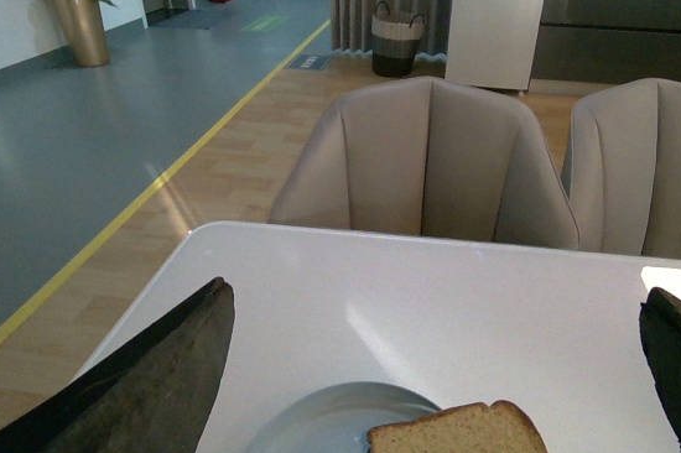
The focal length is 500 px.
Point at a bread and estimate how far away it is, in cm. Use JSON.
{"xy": [458, 448], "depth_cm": 39.5}
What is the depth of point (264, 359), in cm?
53.8
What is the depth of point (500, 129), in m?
0.788
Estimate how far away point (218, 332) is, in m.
0.091
